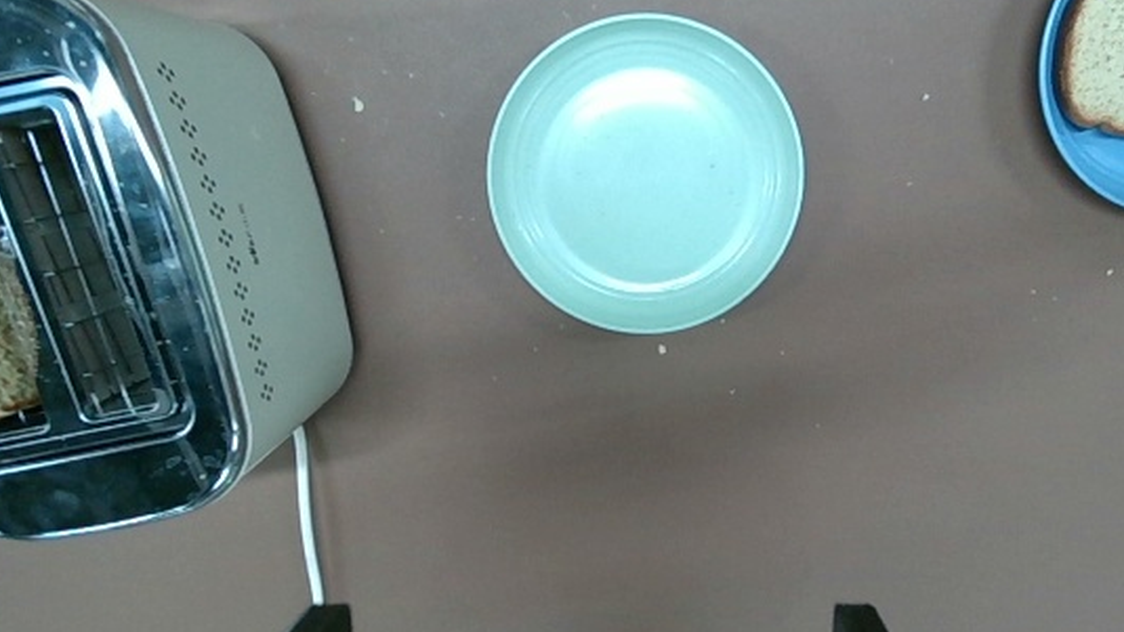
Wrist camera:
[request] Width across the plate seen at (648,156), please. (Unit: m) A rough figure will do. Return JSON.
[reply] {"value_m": 0.20}
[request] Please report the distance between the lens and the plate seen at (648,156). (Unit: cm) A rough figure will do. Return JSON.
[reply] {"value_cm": 52}
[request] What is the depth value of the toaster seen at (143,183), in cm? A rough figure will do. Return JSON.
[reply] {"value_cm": 35}
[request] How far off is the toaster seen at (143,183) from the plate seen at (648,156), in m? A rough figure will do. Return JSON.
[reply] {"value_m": 0.28}
